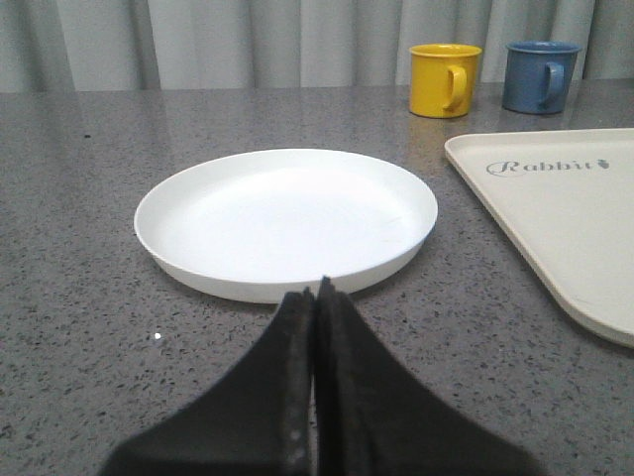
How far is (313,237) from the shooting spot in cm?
30.5

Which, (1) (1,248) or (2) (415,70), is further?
(2) (415,70)

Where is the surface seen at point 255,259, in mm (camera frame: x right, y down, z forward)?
(-37, 25, 283)

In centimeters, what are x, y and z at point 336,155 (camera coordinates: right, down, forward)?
(1.5, -4.9, 39.0)

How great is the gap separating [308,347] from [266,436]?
0.108 ft

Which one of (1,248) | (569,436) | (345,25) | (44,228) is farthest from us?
(345,25)

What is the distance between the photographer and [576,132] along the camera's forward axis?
442 millimetres

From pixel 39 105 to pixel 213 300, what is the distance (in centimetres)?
52.3

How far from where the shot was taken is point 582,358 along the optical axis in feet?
0.681

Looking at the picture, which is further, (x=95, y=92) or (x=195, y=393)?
(x=95, y=92)

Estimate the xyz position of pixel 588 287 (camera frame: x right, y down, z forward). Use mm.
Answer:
(138, 36, 250)

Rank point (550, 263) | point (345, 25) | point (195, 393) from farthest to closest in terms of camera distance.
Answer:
1. point (345, 25)
2. point (550, 263)
3. point (195, 393)

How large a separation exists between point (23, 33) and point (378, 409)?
782 mm

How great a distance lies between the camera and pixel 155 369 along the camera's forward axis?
0.207 meters

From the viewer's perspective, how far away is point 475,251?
0.288 m

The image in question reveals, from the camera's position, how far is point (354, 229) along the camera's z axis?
313 mm

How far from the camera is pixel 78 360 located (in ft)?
0.697

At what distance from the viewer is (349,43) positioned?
2.248 ft

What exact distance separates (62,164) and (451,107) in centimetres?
39.3

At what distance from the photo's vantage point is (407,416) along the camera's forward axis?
0.065m

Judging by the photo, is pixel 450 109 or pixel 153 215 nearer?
pixel 153 215

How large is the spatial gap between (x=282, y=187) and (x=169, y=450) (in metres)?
0.328

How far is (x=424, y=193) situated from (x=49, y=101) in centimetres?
55.4
